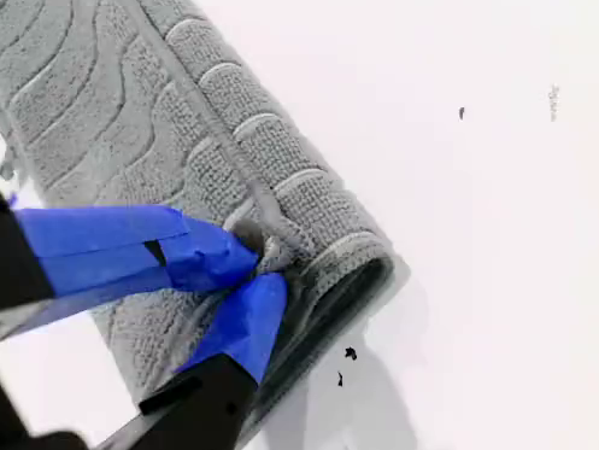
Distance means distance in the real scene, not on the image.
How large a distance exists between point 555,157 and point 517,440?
2.81 inches

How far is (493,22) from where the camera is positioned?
14.9cm

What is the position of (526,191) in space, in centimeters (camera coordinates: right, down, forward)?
(5.9, -0.9, 13.9)

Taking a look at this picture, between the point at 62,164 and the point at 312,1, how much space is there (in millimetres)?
104

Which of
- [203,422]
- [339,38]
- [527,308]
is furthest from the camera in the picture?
[339,38]

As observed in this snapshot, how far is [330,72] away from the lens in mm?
176

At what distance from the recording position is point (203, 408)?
0.089 m

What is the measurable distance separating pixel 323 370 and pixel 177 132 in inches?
3.33

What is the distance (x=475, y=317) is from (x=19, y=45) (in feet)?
0.642

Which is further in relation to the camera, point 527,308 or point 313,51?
point 313,51

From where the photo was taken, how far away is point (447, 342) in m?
0.146

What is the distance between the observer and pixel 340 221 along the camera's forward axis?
14.1 centimetres

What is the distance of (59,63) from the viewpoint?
202 mm

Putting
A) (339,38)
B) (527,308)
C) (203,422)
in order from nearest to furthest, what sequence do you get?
(203,422)
(527,308)
(339,38)

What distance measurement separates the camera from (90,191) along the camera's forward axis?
0.187 metres

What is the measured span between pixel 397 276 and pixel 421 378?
28mm

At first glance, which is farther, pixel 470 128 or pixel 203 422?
pixel 470 128

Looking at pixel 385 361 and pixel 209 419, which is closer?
pixel 209 419

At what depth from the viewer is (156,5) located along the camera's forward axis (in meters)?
0.182

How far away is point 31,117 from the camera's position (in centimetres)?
20.7

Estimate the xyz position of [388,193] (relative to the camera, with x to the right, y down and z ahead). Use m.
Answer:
(0.026, -0.009, 0.160)

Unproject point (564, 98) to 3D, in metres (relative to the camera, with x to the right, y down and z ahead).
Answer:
(0.068, -0.032, 0.137)

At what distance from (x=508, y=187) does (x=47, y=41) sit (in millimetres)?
173
